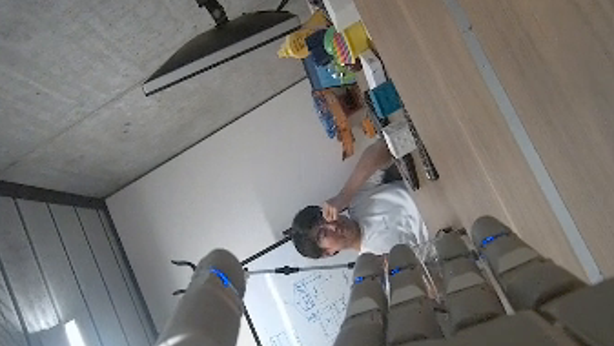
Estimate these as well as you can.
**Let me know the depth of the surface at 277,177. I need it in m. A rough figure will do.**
Maybe 2.30 m.

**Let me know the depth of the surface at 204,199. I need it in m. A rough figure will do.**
Maybe 2.37 m.

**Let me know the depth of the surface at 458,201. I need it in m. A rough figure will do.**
Maybe 0.52 m.

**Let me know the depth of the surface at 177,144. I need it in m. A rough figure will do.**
Maybe 2.38 m.

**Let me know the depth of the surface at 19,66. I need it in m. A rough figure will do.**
Maybe 1.39 m.

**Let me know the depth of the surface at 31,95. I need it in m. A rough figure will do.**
Maybe 1.53 m.

